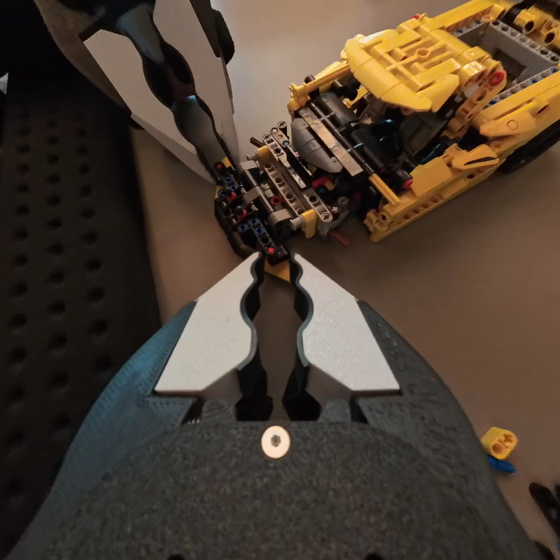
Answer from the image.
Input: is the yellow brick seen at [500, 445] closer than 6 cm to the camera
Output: no
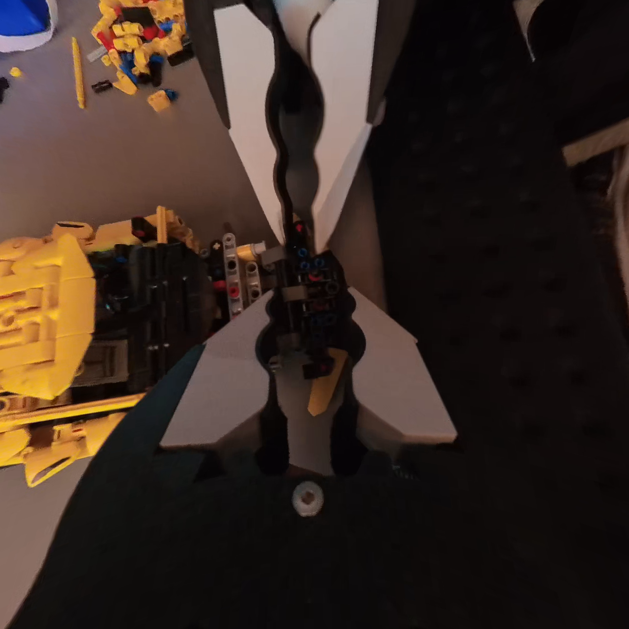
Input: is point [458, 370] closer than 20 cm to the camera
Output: yes
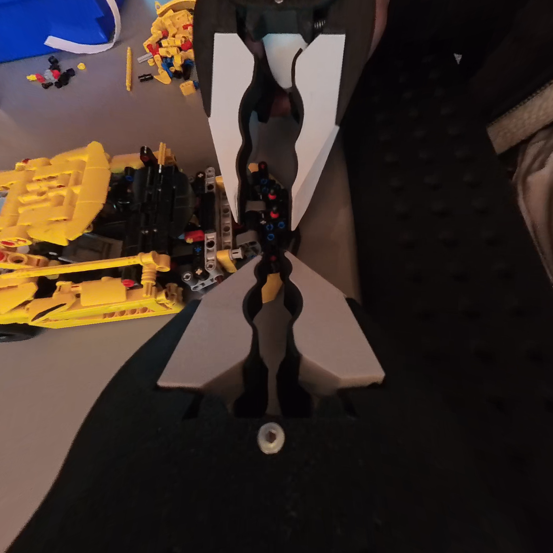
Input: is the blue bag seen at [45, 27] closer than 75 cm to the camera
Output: yes
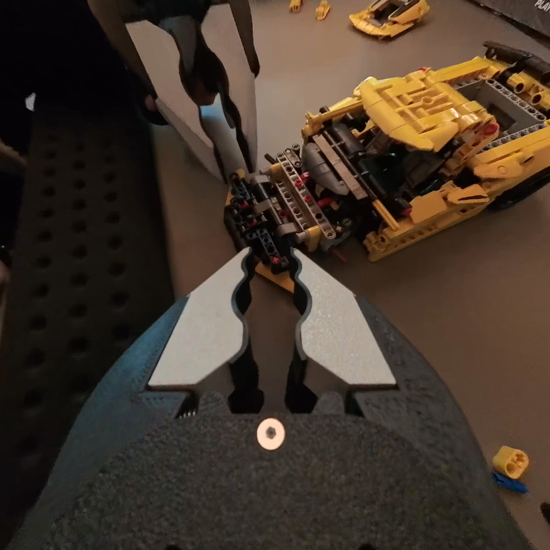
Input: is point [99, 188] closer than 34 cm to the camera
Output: yes
